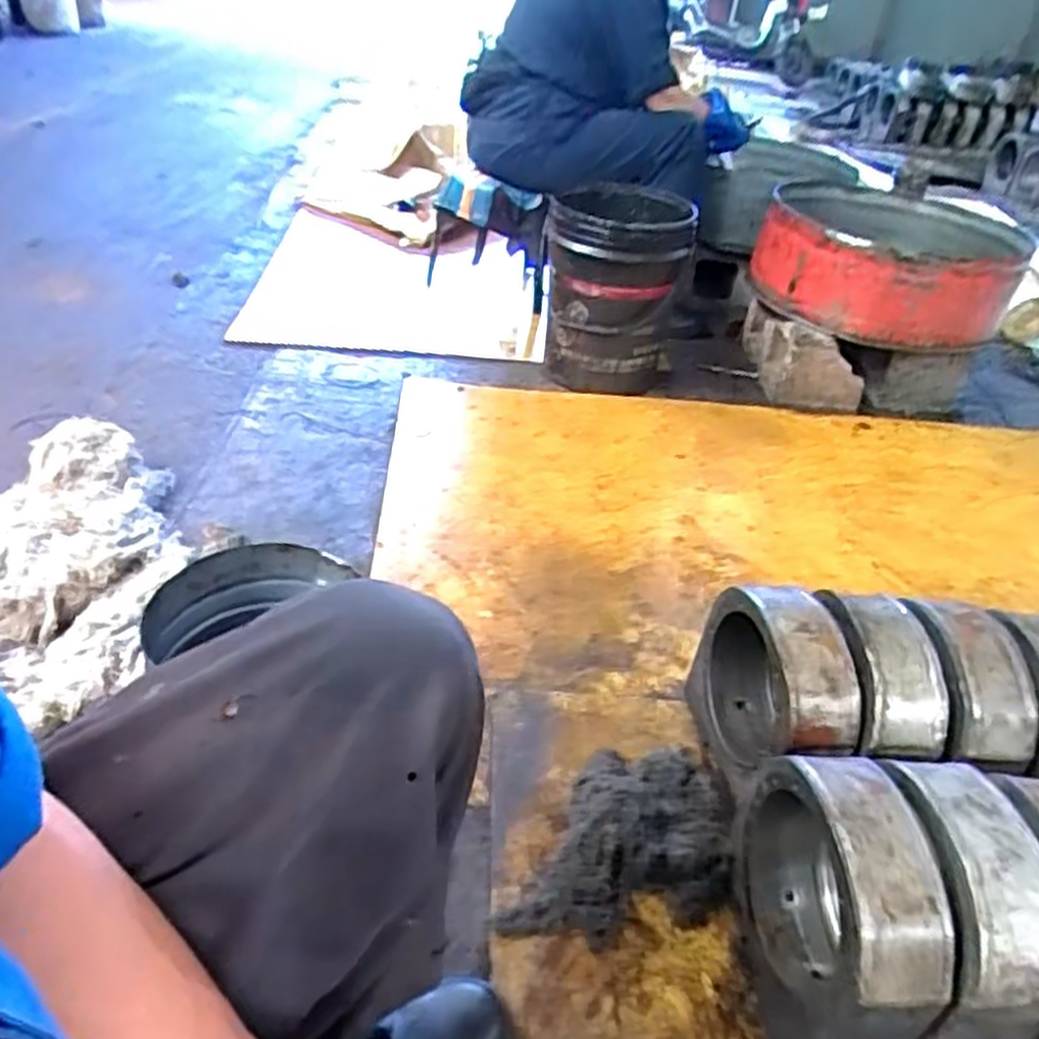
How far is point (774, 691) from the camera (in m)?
0.894
